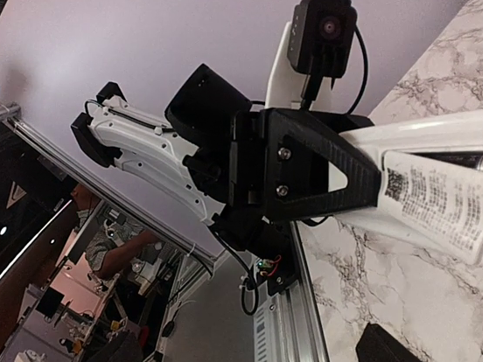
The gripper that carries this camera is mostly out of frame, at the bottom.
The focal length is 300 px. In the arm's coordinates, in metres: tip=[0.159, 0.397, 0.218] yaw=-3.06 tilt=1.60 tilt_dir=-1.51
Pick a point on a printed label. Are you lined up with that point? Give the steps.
Printed label: at (439, 202)
Going straight down, the gripper lands: below the image
Offset right in the image ≈ 0.075 m
Offset up in the image ≈ 0.005 m
Image right, in the arm's axes = (cos(yaw), sin(yaw)) = (cos(-3.06), sin(-3.06)) = (-0.997, -0.082)
Image up, in the arm's axes = (-sin(yaw), cos(yaw)) = (0.082, -0.997)
Move = offset right × image right + offset up × image up = 0.075 × (-0.997, -0.082) + 0.005 × (0.082, -0.997) = (-0.074, -0.011) m
Target = tip + move = (0.159, 0.397) + (-0.074, -0.011) = (0.085, 0.386) m
Distance to move = √((-0.074)² + (-0.011)²) = 0.075 m
Lined up (within 0.02 m)? 0.075 ≥ 0.02, so no
